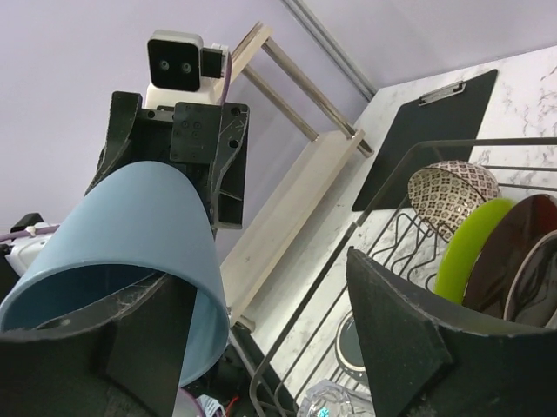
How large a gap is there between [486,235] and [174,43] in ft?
0.994

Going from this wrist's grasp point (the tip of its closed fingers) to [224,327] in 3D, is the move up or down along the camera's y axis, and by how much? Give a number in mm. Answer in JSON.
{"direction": "down", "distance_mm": 24}

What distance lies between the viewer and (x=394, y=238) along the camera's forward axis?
557mm

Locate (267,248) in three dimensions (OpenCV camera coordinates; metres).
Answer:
(-0.020, 0.083, 0.716)

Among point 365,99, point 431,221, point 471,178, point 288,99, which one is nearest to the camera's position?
point 471,178

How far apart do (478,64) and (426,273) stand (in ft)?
1.537

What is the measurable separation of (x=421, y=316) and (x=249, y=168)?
31.97 inches

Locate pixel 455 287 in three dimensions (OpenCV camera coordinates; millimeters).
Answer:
(153, 68, 290)

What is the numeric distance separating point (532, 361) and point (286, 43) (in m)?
0.946

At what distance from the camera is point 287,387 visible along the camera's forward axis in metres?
0.534

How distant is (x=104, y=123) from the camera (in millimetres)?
742

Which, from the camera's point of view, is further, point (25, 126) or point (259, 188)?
point (259, 188)

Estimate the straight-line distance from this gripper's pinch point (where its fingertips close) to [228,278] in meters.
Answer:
0.642

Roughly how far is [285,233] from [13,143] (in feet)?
1.915

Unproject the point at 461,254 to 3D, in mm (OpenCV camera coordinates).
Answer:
(157, 38, 288)

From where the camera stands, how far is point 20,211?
2.328ft

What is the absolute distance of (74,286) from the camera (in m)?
0.153

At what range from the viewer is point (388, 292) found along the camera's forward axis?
89 mm

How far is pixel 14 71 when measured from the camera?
669 millimetres

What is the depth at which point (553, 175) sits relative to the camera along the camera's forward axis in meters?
0.422

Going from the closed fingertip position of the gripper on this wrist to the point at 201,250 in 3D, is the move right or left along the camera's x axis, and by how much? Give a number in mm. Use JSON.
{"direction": "left", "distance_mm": 28}

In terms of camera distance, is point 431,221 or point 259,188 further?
point 259,188

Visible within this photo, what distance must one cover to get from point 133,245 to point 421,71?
84.7 cm

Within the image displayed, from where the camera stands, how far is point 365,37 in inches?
32.04

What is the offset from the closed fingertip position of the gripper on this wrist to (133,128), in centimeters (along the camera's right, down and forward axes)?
(-10.5, -8.2, 10.5)

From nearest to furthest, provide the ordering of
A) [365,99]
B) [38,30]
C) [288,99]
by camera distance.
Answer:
[38,30]
[288,99]
[365,99]

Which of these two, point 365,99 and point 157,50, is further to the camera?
point 365,99
